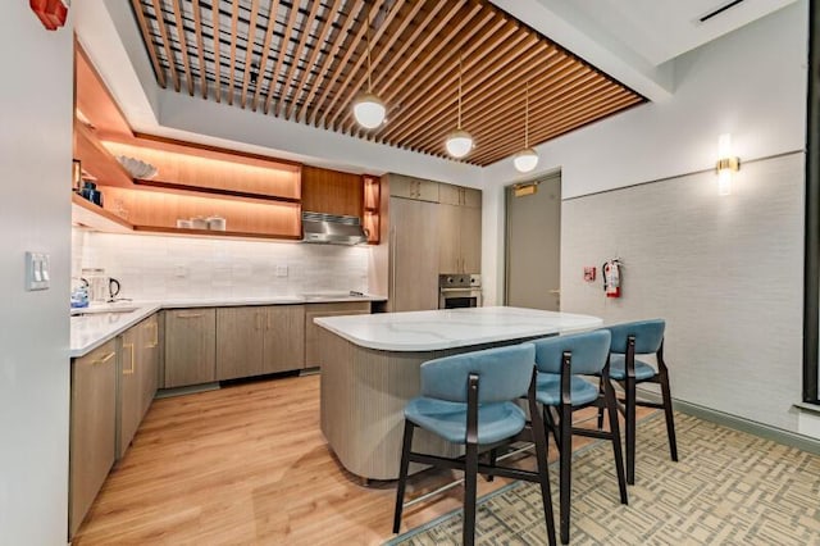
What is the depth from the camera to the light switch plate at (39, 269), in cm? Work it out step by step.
Opposite edges: (37, 252), (38, 291)
Physical size parallel to the image plane ≈ 12.4 cm
Size in the image = √((38 - 37)² + (291 - 252)²) = 39 px
Focal length ≈ 340 px
Distance from the camera = focal length × physical size / size in the image = 340 × 12.4 / 39 = 108.1 cm
